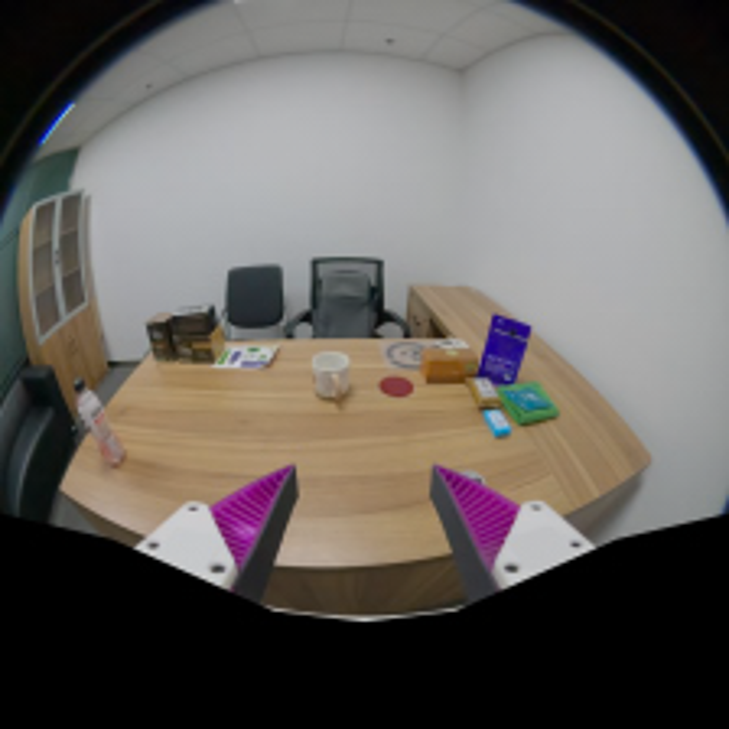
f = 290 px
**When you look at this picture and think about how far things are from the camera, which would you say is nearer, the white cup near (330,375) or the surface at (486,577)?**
the surface at (486,577)

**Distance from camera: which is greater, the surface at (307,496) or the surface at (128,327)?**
the surface at (128,327)

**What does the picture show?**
A fisheye view of an office with a wooden desk holding a mug, a bottle, boxes and colourful packets, with chairs and a cabinet around it and two gripper fingers in front.

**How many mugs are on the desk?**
There is one mug on the desk.

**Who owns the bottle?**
The photo doesn't show who owns the bottle.

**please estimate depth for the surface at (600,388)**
approximately 777 mm

